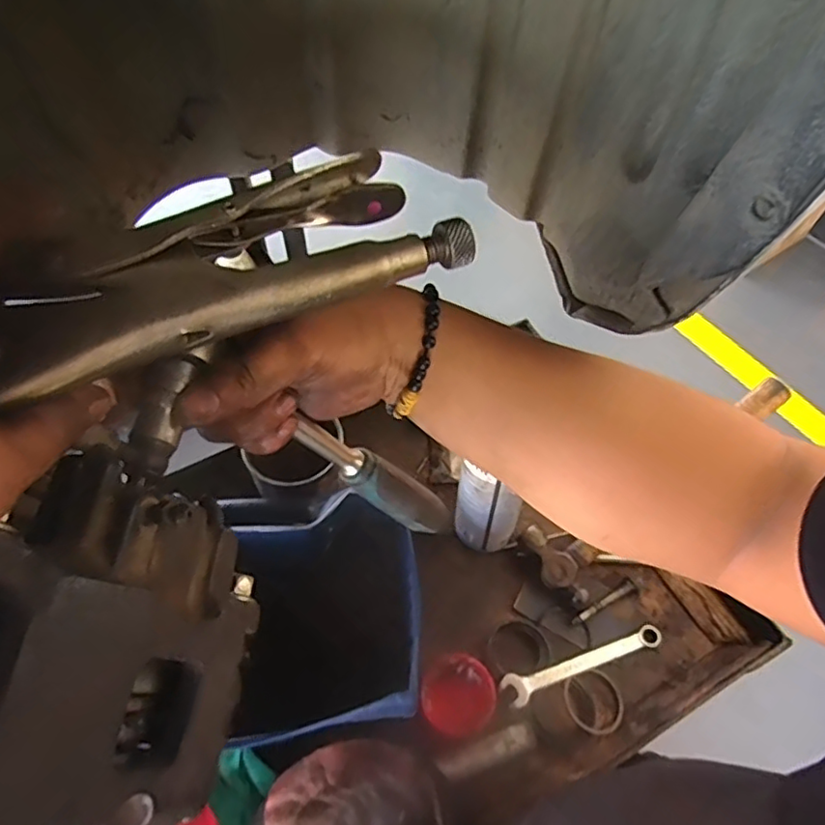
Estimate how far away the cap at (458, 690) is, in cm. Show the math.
Edge pixels: (458, 652), (458, 738)
Real span ≈ 7.8 cm
Span in the image = 738 − 652 = 86 px
Focal length ≈ 600 px
Depth = focal length × real span ÷ span in the image = 600 × 7.8 ÷ 86 = 54.4 cm
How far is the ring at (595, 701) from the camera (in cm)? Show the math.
Edge pixels: (594, 668), (594, 736)
Real span ≈ 6.5 cm
Span in the image = 736 − 668 = 68 px
Depth = focal length × real span ÷ span in the image = 600 × 6.5 ÷ 68 = 57.4 cm
